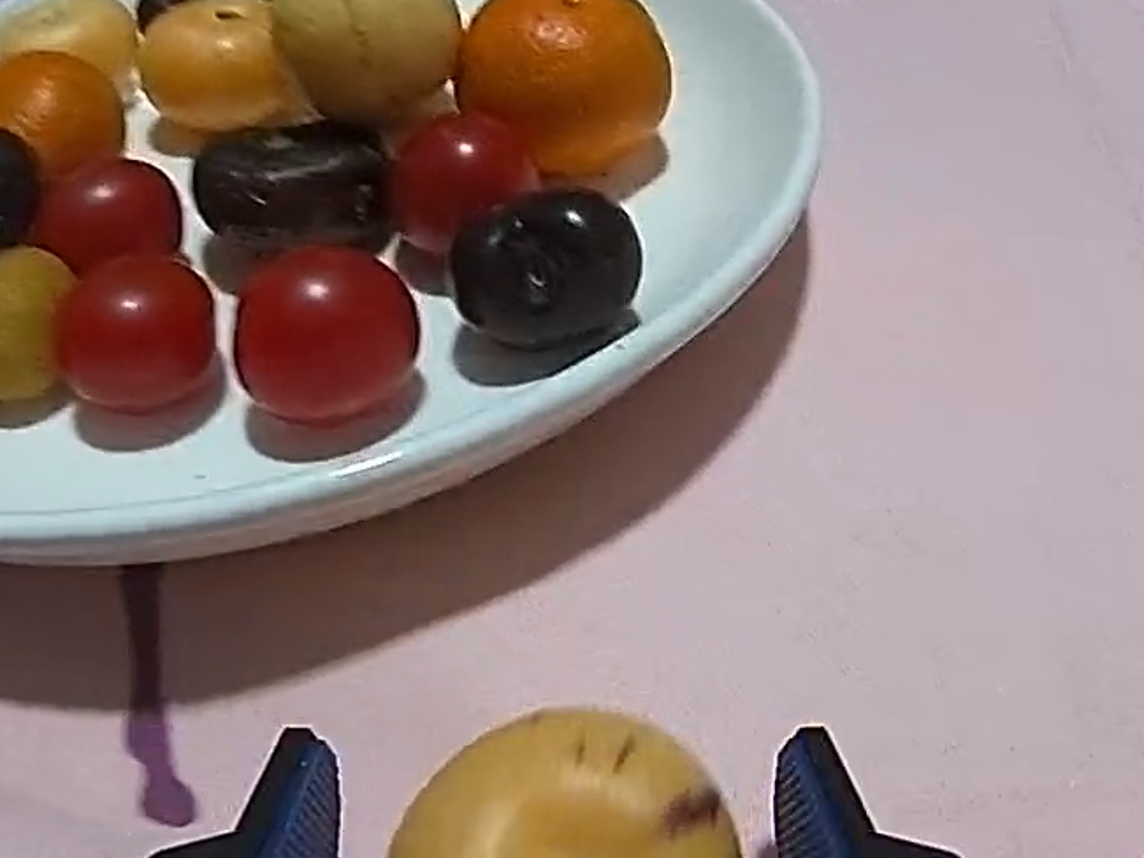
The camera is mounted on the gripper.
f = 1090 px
- How wide does the hand have to open to take the red tomato at (324,334)?
- I'd put it at 30 mm.
- Depth of the white plate at (79,468) from the viewer?
- It's 181 mm away.
